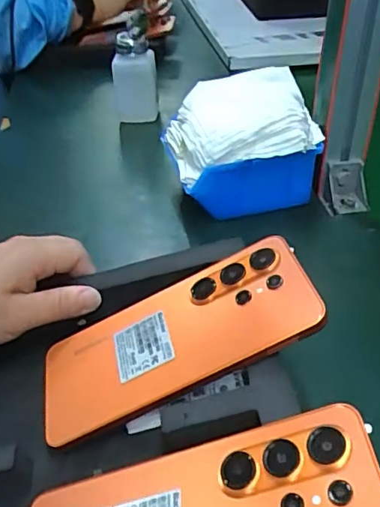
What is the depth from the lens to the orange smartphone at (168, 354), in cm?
30.6
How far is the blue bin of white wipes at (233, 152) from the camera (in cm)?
50.2
